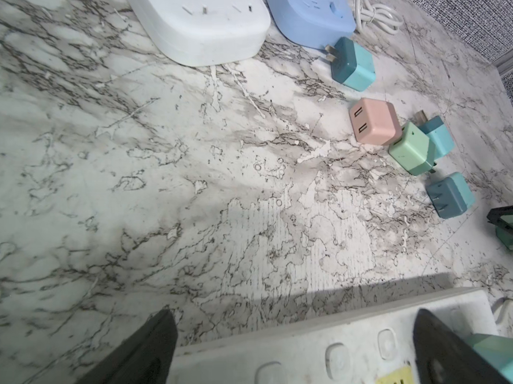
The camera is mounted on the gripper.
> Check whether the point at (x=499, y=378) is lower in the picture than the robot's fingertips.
Yes
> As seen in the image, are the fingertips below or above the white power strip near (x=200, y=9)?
Below
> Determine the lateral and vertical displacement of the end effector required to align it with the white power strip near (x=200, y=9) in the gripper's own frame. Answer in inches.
left: 2.5 / up: 4.5
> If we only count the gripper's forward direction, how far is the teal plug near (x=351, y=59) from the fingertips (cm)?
22.9
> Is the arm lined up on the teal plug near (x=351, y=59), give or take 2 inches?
No
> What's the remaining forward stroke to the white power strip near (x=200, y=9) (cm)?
15.1
